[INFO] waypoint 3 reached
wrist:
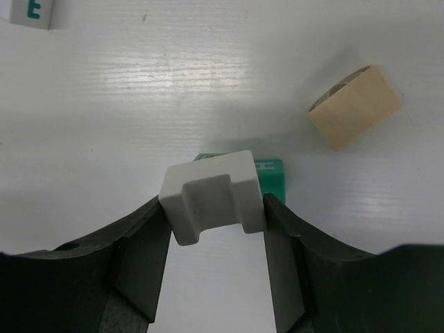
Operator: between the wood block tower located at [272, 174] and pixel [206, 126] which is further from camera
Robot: pixel [206, 126]
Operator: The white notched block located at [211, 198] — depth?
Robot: 0.129 m
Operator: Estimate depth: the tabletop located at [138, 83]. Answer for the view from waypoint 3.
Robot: 0.188 m
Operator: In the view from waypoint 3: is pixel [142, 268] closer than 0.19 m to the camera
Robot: yes
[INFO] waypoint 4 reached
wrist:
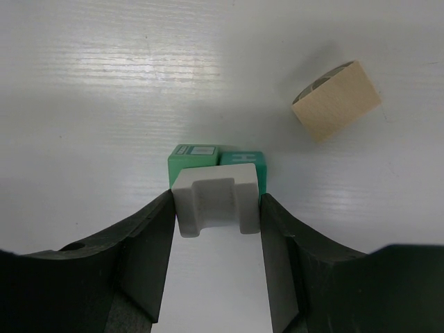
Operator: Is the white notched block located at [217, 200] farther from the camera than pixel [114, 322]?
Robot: yes
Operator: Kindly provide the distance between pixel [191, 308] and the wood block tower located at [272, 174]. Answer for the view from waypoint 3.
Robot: 0.160 m
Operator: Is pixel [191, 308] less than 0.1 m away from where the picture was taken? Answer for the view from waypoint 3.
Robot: no
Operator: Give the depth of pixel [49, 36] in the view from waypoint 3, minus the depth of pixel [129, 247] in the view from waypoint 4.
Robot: 0.107 m
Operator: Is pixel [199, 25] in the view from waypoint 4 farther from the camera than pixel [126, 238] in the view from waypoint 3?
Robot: yes
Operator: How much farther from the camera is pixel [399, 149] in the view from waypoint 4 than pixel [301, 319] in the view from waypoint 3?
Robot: 0.115 m
